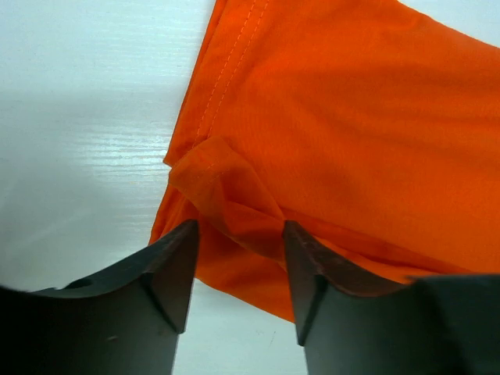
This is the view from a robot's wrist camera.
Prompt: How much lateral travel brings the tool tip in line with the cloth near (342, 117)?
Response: Just about 57 mm to the right.

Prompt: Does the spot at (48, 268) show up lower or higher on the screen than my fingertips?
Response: In the picture, the spot at (48, 268) appears lower than the fingertips.

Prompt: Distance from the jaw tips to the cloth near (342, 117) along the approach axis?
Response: I'd say 60 mm.

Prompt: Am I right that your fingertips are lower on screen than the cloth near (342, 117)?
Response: Yes.

